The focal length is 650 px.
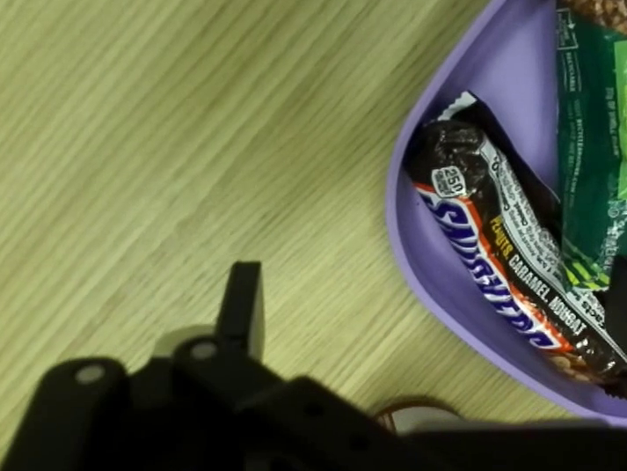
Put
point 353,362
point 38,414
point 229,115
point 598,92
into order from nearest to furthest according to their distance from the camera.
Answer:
point 38,414, point 598,92, point 229,115, point 353,362

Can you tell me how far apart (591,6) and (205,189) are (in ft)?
0.488

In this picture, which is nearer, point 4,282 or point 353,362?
point 4,282

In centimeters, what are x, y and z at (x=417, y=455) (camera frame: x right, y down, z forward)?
(1.3, 2.8, 8.3)

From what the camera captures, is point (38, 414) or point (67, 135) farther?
point (67, 135)

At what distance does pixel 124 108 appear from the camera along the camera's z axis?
23.3cm

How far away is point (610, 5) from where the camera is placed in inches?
8.21

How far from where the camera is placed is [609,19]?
20.9 cm

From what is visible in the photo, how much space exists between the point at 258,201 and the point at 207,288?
0.041 m

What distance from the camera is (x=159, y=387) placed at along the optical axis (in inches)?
4.51

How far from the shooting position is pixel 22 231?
244mm

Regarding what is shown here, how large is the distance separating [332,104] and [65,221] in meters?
0.110

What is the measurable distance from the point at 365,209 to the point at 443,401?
0.312 feet

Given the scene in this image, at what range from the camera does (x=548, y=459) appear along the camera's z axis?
9.3 cm

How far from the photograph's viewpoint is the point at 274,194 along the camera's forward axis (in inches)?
9.75

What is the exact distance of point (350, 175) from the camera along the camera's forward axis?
0.812 ft

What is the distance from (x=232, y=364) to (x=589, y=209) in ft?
0.523

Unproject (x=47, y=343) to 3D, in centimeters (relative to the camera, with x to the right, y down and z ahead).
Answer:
(-10.6, 4.3, 26.0)

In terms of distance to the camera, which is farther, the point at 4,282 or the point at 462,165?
the point at 4,282

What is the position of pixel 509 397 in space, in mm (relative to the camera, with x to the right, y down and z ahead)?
(86, 71, 285)

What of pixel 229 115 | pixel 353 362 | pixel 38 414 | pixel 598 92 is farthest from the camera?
pixel 353 362

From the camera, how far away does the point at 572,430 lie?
0.099 metres
